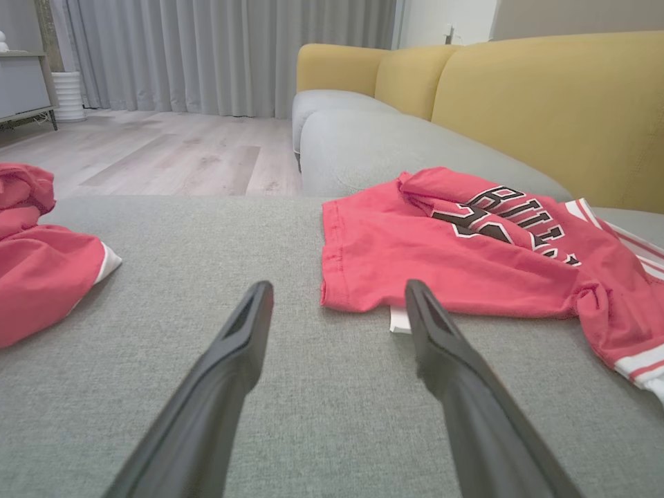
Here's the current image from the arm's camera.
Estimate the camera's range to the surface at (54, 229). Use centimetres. I'd estimate 25.5 centimetres.
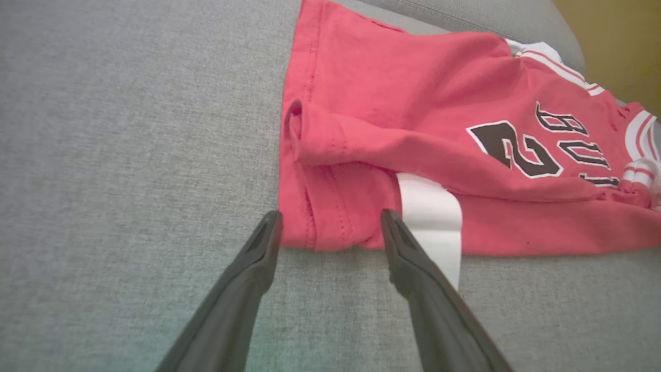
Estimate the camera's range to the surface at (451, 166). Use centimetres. I'd estimate 12.3 centimetres.
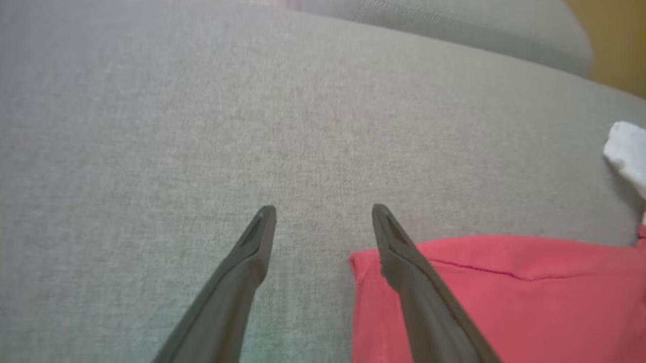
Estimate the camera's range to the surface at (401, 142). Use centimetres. I'd estimate 16.2 centimetres.
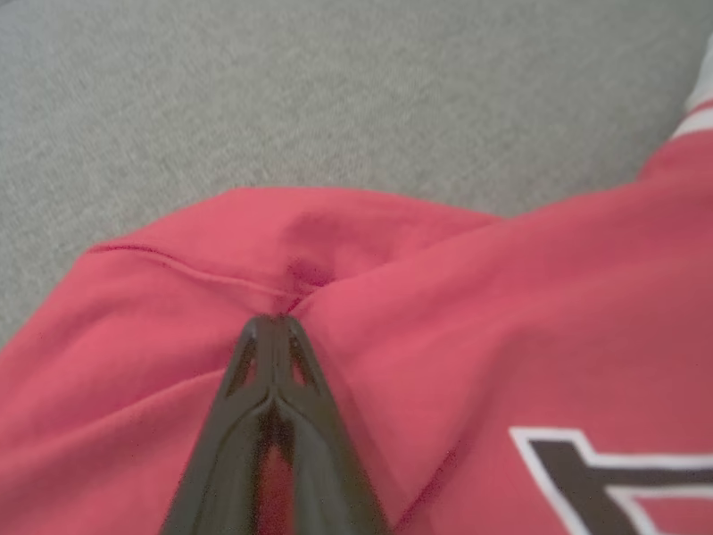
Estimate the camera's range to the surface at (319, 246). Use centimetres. I'd estimate 11.1 centimetres.
